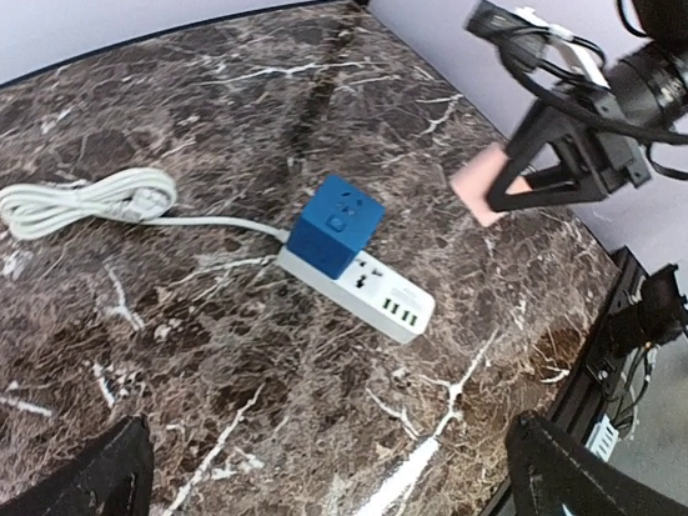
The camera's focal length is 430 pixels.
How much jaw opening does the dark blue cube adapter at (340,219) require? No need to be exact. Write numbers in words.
two inches

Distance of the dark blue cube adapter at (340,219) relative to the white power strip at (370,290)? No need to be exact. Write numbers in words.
three inches

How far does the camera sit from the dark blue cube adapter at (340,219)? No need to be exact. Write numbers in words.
fourteen inches

